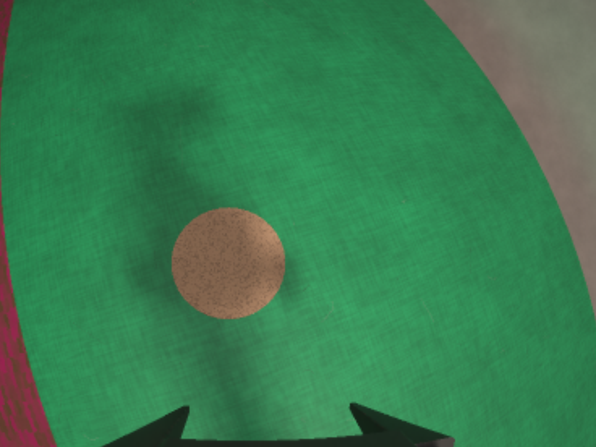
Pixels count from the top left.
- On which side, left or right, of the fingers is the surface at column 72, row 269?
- To line up with the surface at column 72, row 269, the gripper must shift left.
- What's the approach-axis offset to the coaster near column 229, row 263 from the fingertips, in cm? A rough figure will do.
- The fingertips would draw level with the coaster near column 229, row 263 after a forward move of 11 centimetres.
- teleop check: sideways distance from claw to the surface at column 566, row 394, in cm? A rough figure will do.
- To line the gripper up with the surface at column 566, row 394, it needs to move 36 centimetres right.
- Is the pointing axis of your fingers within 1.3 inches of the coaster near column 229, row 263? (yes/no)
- No
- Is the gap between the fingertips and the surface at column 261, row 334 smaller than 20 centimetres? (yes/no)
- Yes
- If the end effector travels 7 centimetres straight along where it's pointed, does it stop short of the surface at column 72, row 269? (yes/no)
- Yes
